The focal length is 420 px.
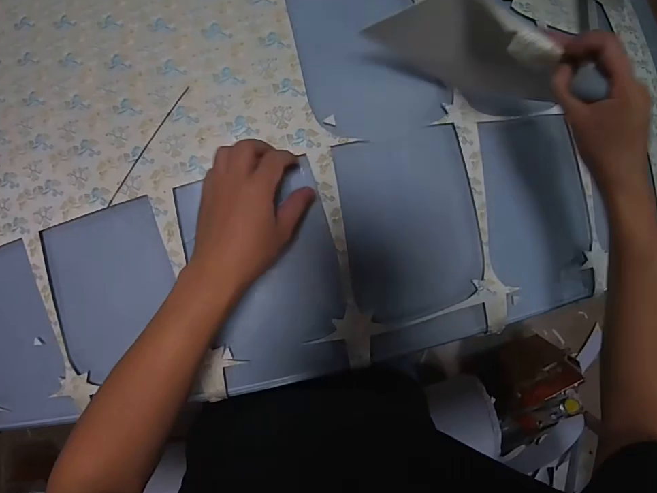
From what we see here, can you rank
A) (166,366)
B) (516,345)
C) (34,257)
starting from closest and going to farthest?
(166,366) < (34,257) < (516,345)

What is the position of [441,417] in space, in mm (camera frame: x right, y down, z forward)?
(326, 457, 1057)

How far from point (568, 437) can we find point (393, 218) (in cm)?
153.5

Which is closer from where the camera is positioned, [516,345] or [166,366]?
[166,366]

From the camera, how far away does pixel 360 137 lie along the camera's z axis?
47.5 cm

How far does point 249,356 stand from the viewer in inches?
19.08

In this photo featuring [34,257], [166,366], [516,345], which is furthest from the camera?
[516,345]

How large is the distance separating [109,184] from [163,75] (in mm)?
144

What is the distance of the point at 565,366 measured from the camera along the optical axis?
1.247 m

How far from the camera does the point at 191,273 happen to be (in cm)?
35.7

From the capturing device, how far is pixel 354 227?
47.9 cm

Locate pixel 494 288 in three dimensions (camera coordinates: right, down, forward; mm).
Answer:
(214, 48, 505)

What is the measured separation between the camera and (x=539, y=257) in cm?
52.2

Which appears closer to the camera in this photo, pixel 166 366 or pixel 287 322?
pixel 166 366

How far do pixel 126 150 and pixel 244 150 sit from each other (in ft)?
0.517

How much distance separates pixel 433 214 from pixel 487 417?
0.889 metres

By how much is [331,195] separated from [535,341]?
1.219 meters

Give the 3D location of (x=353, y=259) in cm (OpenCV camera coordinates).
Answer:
(2.9, 1.4, 47.8)

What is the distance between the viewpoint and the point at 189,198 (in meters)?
0.455

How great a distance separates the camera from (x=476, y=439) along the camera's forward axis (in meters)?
1.059

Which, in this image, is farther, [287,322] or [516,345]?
[516,345]

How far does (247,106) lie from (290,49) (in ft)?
0.289

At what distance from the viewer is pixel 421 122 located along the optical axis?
19.16 inches
